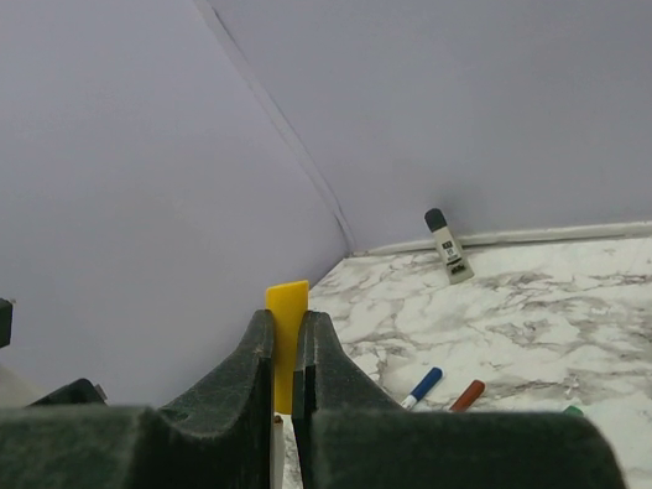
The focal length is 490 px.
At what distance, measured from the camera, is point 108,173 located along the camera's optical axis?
0.705 meters

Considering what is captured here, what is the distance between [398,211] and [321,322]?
71.9cm

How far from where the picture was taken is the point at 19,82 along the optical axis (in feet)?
2.105

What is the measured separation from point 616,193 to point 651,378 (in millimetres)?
271

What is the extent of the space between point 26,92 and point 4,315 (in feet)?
1.827

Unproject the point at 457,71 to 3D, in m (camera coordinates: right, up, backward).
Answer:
(0.164, 0.216, -0.618)

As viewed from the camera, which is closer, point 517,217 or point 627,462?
point 627,462

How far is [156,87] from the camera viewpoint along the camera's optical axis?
0.759m

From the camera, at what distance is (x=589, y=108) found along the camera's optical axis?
0.542 metres

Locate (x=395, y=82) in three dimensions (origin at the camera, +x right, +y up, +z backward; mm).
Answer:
(96, 226, -689)

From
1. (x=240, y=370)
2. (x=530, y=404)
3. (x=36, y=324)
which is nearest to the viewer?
(x=240, y=370)

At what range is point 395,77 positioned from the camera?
68.3 centimetres

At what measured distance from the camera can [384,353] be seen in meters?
0.591

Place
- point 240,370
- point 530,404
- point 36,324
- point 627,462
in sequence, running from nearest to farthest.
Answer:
1. point 240,370
2. point 627,462
3. point 530,404
4. point 36,324

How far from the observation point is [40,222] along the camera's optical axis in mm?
647

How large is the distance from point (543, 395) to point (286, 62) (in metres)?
0.629

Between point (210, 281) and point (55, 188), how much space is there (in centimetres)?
26.6

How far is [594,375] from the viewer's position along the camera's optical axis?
409mm

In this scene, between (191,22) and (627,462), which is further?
(191,22)

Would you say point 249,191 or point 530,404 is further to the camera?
point 249,191

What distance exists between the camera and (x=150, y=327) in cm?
73.0

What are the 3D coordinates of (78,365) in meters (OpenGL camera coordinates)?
(-0.347, -0.170, -0.665)

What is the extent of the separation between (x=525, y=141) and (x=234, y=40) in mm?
520
